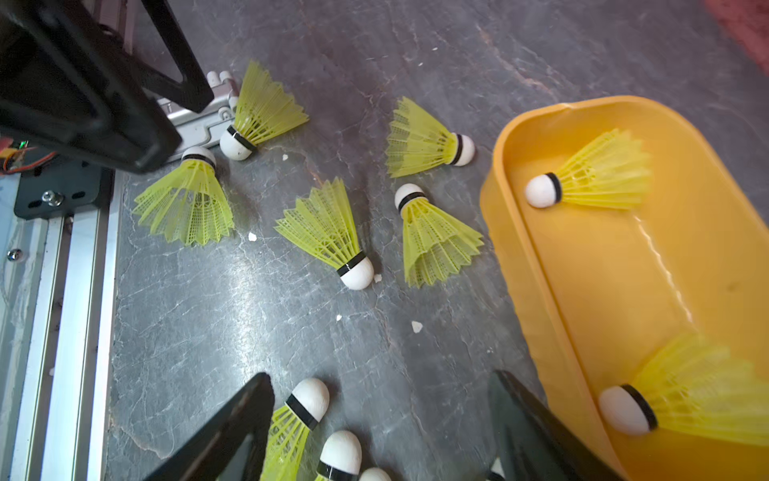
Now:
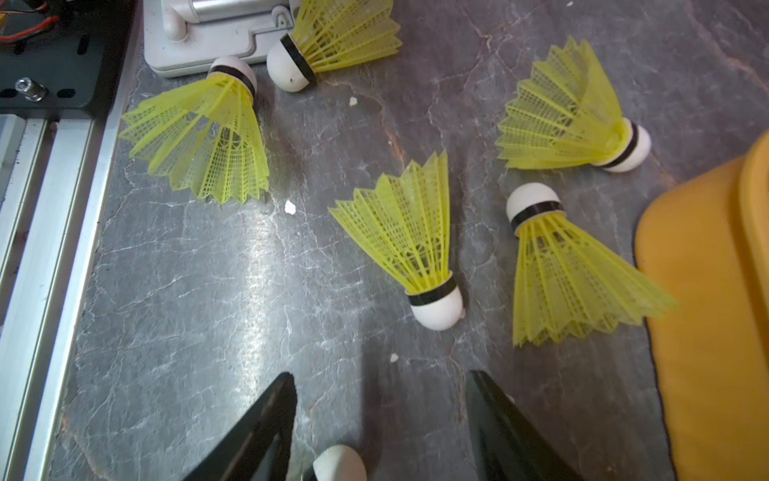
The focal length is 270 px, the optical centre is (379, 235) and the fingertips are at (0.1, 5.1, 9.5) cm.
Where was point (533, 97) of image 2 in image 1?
[401, 130]
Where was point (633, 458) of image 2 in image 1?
[502, 341]
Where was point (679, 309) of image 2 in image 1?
[502, 238]
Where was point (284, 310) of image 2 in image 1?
[259, 305]
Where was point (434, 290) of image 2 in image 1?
[349, 262]
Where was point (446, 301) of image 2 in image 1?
[358, 268]
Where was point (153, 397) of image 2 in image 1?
[175, 386]
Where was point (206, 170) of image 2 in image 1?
[188, 225]
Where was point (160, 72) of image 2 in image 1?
[144, 167]
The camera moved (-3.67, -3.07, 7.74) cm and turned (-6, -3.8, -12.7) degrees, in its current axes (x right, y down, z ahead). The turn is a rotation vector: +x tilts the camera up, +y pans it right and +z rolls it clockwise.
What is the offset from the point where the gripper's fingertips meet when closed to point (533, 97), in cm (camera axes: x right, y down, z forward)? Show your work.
In image 1: (401, 130)
Lens distortion: small
Corrected for the turn = (401, 130) rotated by (6, 3.8, 12.7) degrees = (448, 105)
Parallax in x = 448 - 533 = -85 px
Pixels from centre = 448 - 379 = 69 px
Depth = (focal length * move right - pixels from centre * move ahead) / parallax = (270 * (-3.67) - 69 * 7.74) / (-85) = (-990.9 - 534.06) / (-85) = -1524.96 / (-85) = 17.9 cm
Right of the camera: about 10.2 cm
Down from the camera: about -8.5 cm
Offset = (right, down, depth) - fingertips = (10.2, -8.5, 17.9) - (0.1, 5.1, 9.5) = (10.1, -13.6, 8.4) cm
Between the fingers? no
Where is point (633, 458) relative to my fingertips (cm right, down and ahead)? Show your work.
In image 1: (502, 341)
Lens distortion: small
Corrected for the turn = (502, 341) rotated by (6, 3.8, 12.7) degrees = (495, 338)
Parallax in x = 495 - 633 = -138 px
Pixels from centre = 495 - 379 = 116 px
Depth = (focal length * move right - pixels from centre * move ahead) / parallax = (270 * (-3.67) - 116 * 7.74) / (-138) = (-990.9 - 897.84) / (-138) = -1888.74 / (-138) = 13.7 cm
Right of the camera: about 12.9 cm
Down from the camera: about 10.6 cm
Offset = (right, down, depth) - fingertips = (12.9, 10.6, 13.7) - (0.1, 5.1, 9.5) = (12.8, 5.5, 4.2) cm
Between the fingers? no
